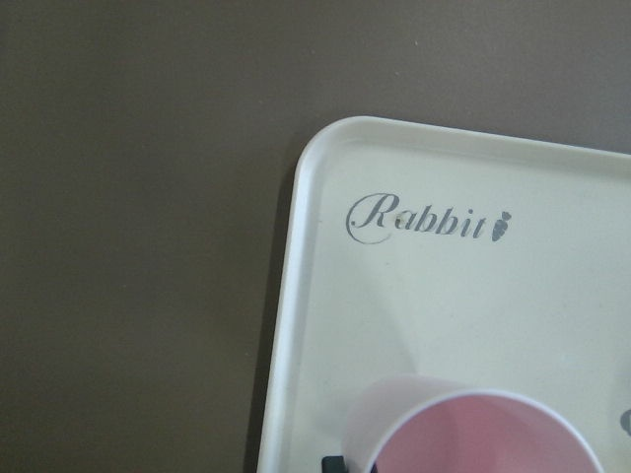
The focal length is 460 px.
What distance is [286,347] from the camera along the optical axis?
0.739 ft

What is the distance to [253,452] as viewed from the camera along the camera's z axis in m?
0.227

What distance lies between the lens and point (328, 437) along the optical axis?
0.750 ft

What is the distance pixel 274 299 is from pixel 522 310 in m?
0.131

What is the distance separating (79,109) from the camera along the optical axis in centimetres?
22.8

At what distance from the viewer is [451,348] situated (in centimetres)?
23.8

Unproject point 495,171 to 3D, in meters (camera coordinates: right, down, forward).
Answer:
(0.096, -0.036, 0.246)

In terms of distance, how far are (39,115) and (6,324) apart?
0.338 ft

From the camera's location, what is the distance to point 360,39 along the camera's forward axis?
0.245 meters

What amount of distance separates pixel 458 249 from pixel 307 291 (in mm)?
83

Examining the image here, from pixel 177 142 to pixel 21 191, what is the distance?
7.9 cm

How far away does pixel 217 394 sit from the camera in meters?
0.227

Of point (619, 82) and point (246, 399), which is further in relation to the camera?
point (619, 82)

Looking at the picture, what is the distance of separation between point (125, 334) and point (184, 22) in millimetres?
161

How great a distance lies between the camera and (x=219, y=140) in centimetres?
23.4

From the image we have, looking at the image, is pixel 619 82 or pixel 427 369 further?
pixel 619 82

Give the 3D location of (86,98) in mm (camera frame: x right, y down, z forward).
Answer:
(-115, -71, 229)

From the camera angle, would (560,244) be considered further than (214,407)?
Yes

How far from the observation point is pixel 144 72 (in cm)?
23.2

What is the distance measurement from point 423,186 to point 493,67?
7.9cm

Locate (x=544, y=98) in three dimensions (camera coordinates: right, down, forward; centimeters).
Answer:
(12.7, -7.8, 25.4)
